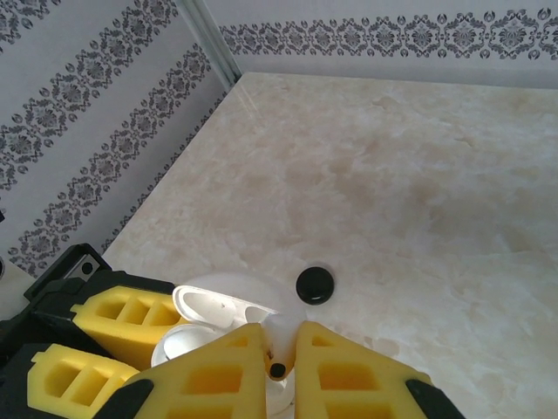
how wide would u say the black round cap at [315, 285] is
My estimate is 47mm.

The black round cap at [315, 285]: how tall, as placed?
Its top is 19mm up.

